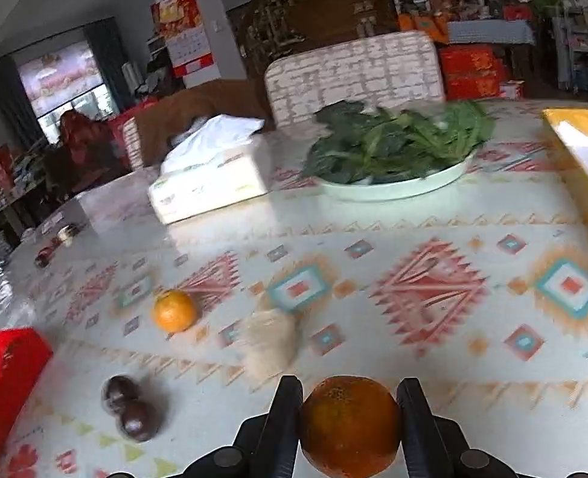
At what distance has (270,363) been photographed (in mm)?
199

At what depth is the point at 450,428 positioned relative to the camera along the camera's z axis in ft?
0.268

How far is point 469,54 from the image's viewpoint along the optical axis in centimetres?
175.4

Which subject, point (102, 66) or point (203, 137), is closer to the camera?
point (203, 137)

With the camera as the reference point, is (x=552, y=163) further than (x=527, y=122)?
No

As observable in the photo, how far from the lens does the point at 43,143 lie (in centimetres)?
359.3

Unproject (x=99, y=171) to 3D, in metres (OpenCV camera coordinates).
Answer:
(-1.993, -0.738, 3.398)

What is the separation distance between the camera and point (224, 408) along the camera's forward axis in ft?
0.644

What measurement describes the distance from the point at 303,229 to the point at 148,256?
0.633 ft

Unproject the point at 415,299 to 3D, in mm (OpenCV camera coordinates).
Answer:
(75, 37, 219)

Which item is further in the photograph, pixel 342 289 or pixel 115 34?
pixel 115 34

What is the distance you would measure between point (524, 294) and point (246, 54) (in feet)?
10.903

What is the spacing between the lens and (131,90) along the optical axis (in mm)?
6230

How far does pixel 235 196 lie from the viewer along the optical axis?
1.408 feet

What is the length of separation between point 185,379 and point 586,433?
0.769 ft

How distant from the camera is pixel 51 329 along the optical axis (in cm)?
35.9

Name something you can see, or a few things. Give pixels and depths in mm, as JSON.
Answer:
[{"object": "tissue box", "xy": [207, 177], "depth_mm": 420}, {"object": "patterned tablecloth", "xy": [430, 291], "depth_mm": 219}]

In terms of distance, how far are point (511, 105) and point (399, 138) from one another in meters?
0.330
